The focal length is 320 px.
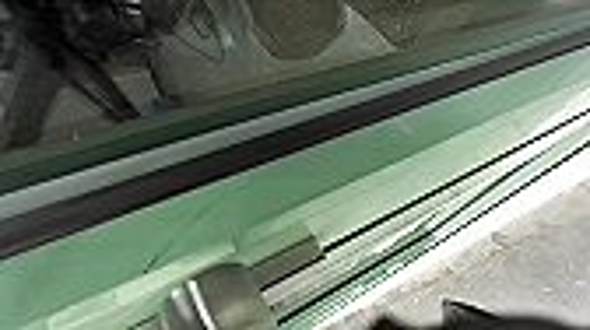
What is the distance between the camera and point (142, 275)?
5.44 inches

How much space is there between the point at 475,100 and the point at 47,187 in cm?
19.5

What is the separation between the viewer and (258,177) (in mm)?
141

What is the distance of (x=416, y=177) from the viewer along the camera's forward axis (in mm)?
206

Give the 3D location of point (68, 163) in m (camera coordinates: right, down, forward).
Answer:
(-0.089, -0.001, 0.125)

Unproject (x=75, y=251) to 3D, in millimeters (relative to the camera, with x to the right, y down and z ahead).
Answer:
(-81, 32, 117)

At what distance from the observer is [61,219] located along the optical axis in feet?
0.375

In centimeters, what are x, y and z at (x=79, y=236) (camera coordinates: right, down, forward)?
(-7.9, 2.6, 11.6)

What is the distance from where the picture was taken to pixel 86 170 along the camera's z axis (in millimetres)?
124

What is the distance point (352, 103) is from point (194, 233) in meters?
0.094

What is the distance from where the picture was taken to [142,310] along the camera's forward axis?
170mm

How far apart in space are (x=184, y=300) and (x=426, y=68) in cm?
17.1

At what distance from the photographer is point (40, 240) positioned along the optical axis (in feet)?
0.359

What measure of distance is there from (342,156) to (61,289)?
5.04 inches

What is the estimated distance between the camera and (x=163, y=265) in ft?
0.463

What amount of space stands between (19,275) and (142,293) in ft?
0.171

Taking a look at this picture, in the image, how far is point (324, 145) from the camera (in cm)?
14.7
